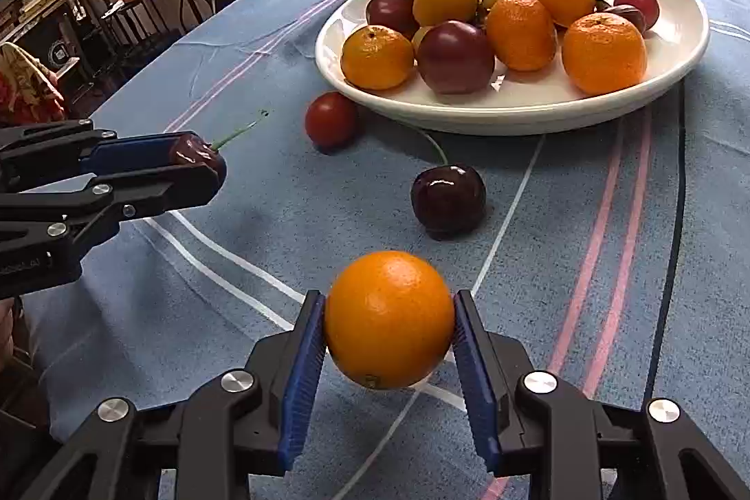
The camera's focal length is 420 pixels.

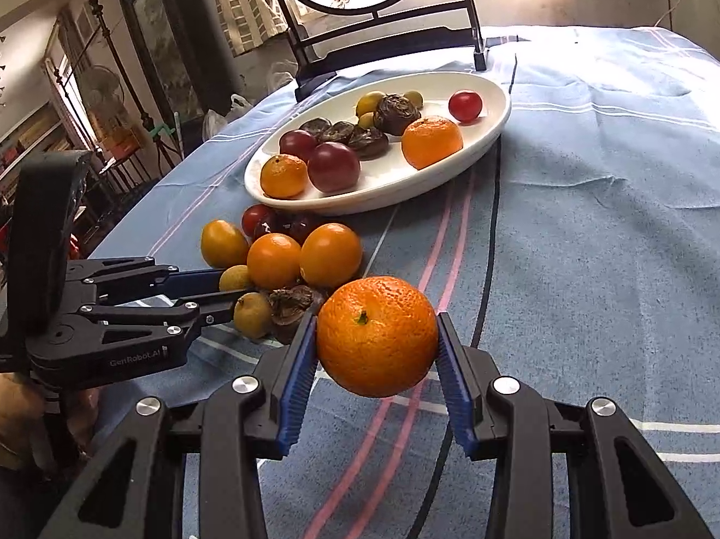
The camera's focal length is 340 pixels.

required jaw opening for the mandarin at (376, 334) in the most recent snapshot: 4.1cm
